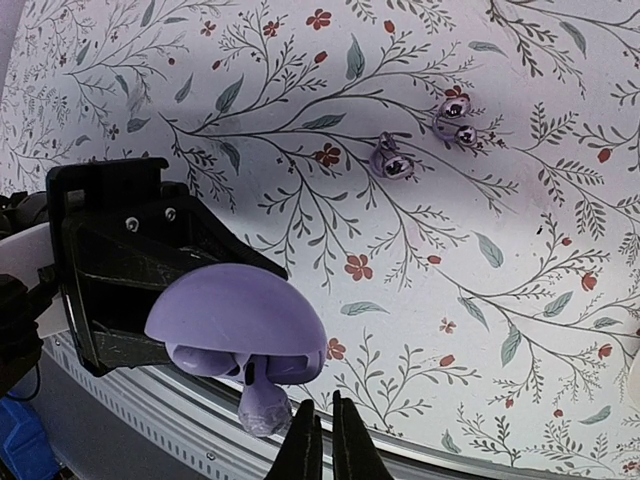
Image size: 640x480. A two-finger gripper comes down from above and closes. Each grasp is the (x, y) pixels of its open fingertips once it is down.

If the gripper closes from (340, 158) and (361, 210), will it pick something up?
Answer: No

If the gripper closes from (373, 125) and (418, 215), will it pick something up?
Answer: No

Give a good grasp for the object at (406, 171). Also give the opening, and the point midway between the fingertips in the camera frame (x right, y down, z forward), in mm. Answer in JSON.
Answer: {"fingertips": [[371, 213], [420, 125]], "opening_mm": 61, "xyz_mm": [44, -40, 196]}

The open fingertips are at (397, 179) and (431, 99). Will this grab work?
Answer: No

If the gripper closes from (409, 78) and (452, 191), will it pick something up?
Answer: No

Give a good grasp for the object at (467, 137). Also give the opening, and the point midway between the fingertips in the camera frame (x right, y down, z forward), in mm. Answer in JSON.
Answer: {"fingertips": [[439, 162], [472, 83]], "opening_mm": 53, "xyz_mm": [79, -67, 180]}

